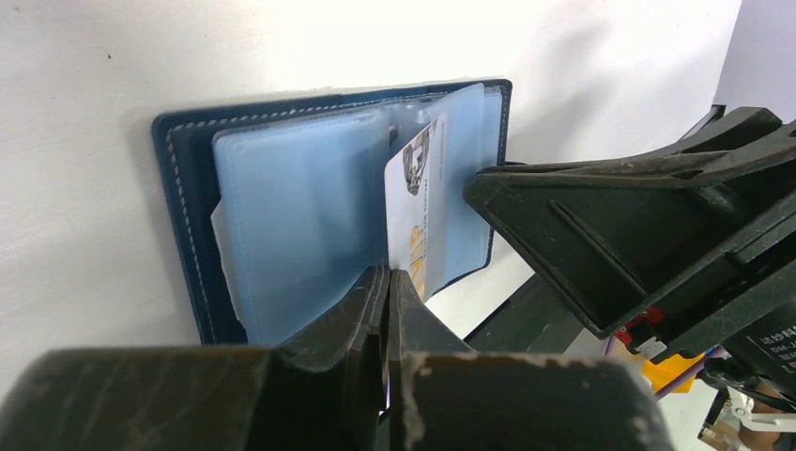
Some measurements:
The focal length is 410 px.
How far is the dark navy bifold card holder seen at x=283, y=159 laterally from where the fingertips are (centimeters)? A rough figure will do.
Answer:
3 cm left.
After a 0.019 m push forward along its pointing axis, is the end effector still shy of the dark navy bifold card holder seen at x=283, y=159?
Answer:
Nope.
